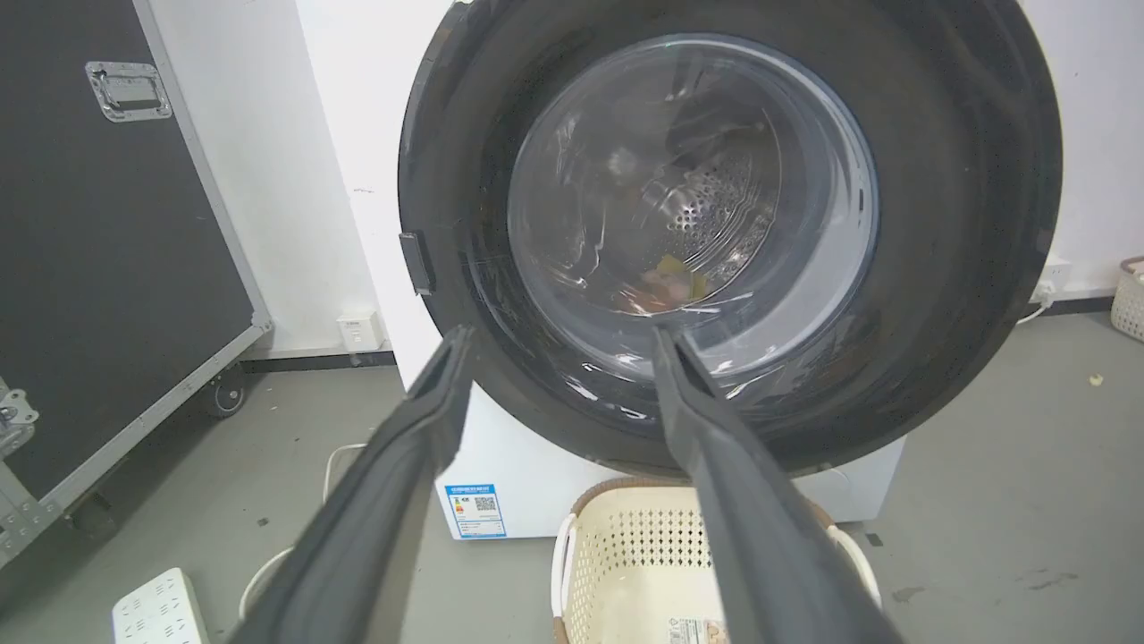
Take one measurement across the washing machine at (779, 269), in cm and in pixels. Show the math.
True span ~ 56.3 cm
Opposite edges: (372, 269), (1040, 269)
Span in pixels = 1040 - 372 = 668 px
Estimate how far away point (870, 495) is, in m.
0.581
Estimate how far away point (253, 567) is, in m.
0.677
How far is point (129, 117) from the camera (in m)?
0.774
